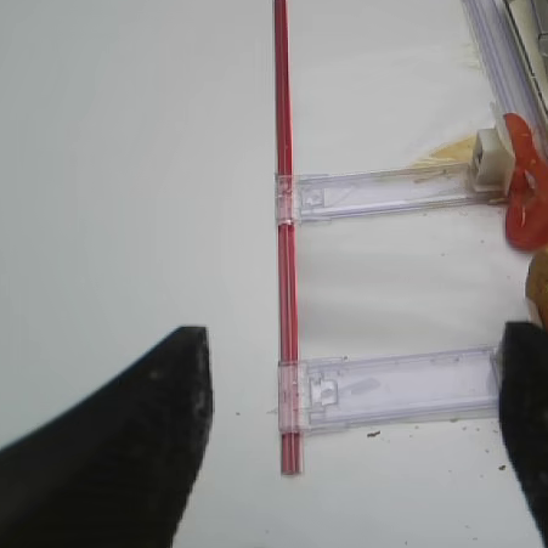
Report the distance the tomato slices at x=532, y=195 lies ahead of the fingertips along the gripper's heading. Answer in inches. 10.0
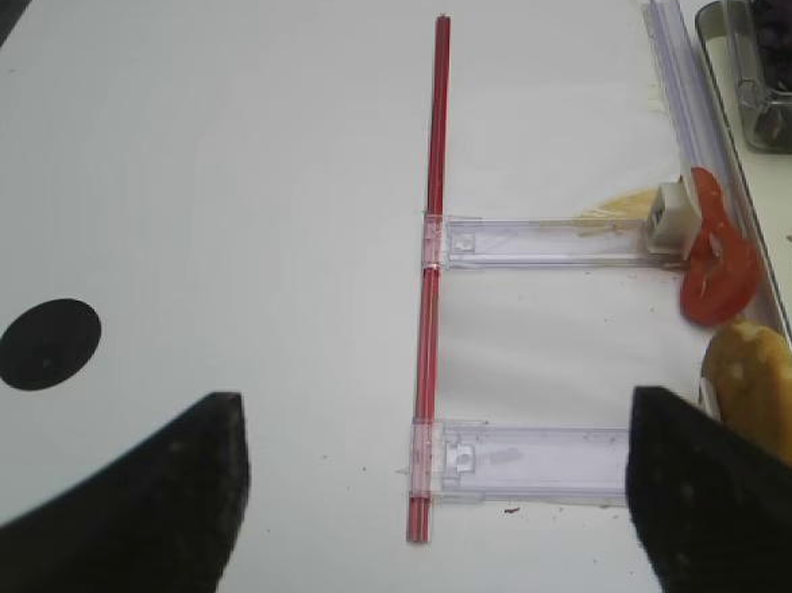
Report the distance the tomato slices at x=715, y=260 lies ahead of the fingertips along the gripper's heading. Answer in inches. 9.6
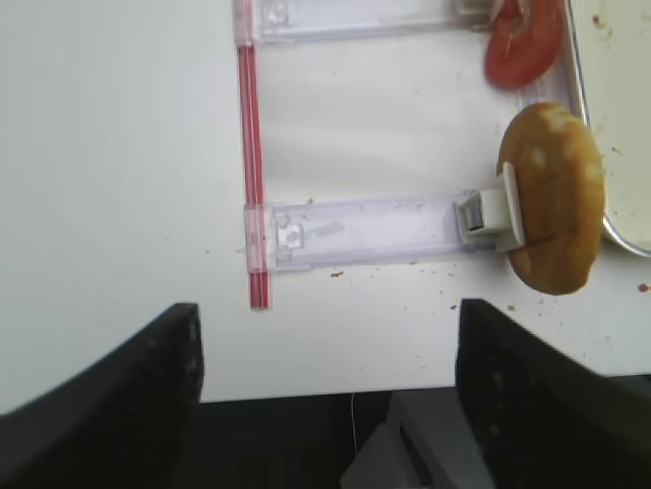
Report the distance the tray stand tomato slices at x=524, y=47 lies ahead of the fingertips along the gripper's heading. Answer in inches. 7.7
